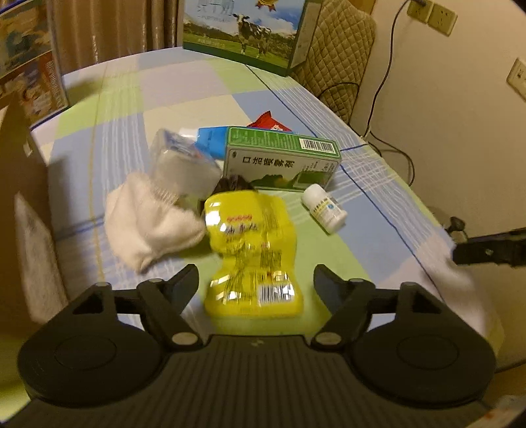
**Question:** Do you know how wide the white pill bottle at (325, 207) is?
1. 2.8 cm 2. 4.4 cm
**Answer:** 1

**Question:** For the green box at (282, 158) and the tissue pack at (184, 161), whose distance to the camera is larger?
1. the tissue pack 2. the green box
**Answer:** 2

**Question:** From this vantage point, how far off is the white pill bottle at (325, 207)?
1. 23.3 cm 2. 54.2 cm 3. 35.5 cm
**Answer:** 1

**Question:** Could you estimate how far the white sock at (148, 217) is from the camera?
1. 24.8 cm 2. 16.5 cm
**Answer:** 2

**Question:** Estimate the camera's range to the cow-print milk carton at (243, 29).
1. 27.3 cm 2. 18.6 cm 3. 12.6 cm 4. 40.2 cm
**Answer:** 4

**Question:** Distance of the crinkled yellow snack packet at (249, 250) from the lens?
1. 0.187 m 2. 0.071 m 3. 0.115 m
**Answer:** 1

